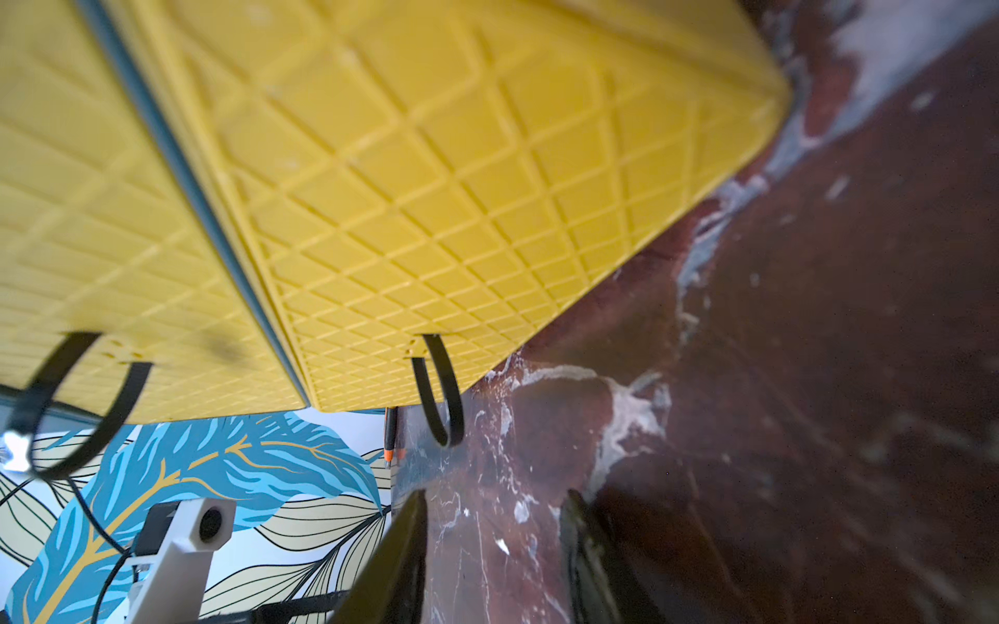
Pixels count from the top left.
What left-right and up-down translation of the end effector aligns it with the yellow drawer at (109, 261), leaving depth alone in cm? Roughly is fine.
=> left 6 cm / up 7 cm
